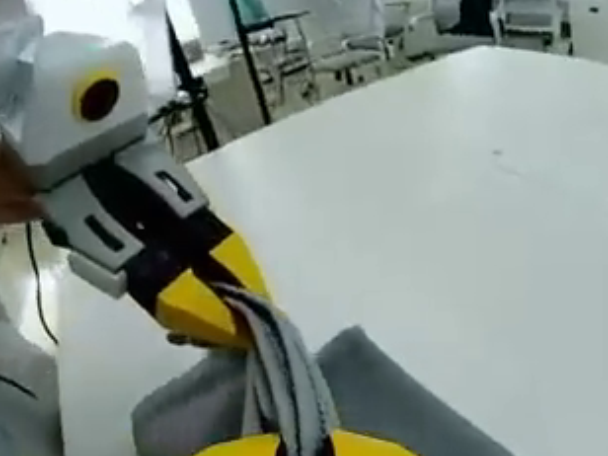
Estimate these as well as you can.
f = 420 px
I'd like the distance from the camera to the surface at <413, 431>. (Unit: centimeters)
22.6
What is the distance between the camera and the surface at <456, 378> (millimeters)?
264
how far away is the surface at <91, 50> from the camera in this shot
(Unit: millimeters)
162
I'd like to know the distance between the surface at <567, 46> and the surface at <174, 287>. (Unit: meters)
3.023
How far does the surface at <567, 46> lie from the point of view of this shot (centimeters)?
221.7
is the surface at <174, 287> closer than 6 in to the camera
no
